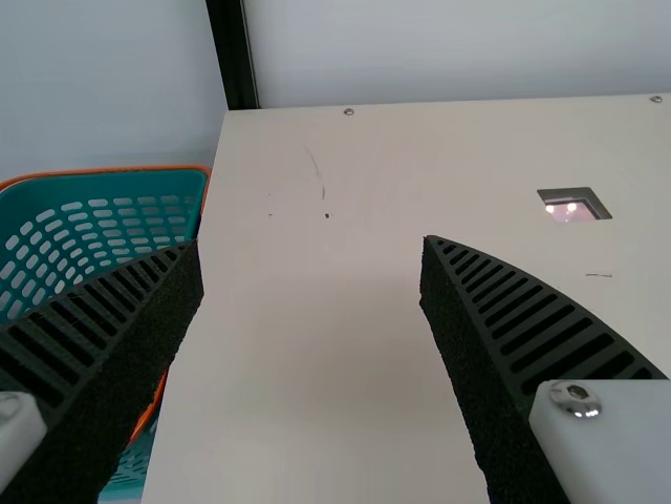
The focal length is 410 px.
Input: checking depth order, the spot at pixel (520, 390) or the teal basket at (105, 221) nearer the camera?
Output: spot at pixel (520, 390)
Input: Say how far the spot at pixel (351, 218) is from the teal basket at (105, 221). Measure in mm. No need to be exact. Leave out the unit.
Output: 389
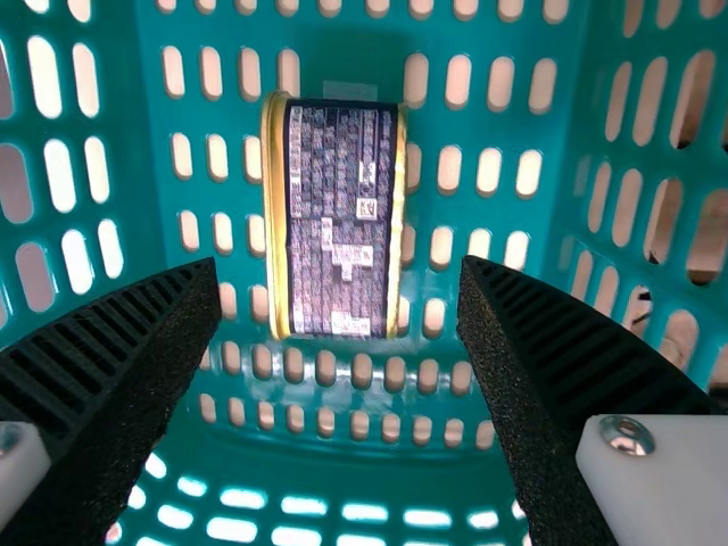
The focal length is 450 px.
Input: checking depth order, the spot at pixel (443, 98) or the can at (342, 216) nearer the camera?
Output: can at (342, 216)
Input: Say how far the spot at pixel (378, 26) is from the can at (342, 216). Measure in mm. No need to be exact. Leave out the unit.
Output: 86
